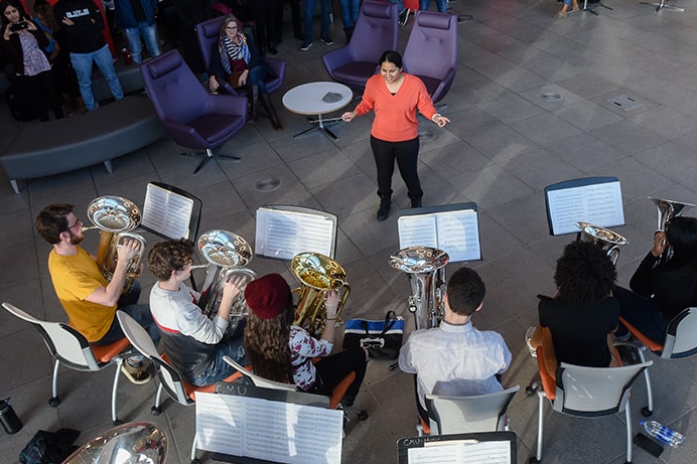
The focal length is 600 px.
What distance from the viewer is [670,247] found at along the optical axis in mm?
3679

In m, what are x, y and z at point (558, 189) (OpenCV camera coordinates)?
(1.47, -0.30, 4.12)

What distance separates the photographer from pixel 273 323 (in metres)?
3.11

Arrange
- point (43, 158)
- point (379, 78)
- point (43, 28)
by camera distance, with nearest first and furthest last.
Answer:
point (379, 78), point (43, 158), point (43, 28)

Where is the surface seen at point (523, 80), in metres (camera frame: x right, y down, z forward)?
(2.34, -2.03, 7.85)

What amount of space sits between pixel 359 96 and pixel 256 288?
16.5 ft

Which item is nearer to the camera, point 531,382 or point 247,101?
point 531,382

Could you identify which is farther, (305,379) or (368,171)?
(368,171)

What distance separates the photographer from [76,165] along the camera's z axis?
6404 millimetres

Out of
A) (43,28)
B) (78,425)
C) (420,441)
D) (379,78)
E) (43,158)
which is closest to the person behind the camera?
(420,441)

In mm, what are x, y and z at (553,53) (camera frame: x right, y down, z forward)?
(2968, -2581, 8479)

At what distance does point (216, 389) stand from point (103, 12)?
789 centimetres

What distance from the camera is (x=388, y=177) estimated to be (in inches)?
215

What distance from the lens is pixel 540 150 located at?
6432 mm

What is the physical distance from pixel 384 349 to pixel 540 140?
3.54m

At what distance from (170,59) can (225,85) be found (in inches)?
27.6

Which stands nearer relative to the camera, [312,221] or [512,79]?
[312,221]

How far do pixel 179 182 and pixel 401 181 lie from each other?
2.37 m

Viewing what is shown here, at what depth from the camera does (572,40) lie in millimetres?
8837

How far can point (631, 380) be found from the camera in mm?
3104

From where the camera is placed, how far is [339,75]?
7.19 m

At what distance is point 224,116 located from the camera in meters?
6.71

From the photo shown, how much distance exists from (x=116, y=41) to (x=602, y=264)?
27.8ft
